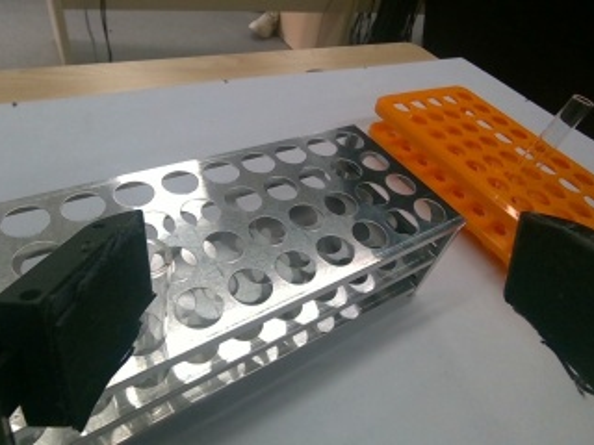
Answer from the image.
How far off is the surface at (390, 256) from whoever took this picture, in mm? The surface at (390, 256) sits about 201 millimeters away.
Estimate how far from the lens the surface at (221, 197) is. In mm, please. The camera is 201 millimeters from the surface at (221, 197).
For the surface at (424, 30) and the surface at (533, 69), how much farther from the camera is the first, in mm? The surface at (424, 30) is 344 millimeters farther back.
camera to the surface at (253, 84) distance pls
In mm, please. Around 441 millimeters.
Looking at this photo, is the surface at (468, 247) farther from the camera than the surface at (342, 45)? No.
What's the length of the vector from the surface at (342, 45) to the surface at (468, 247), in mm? About 1706 millimeters.
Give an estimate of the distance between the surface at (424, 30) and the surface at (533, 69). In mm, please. I'd say 477 millimeters.
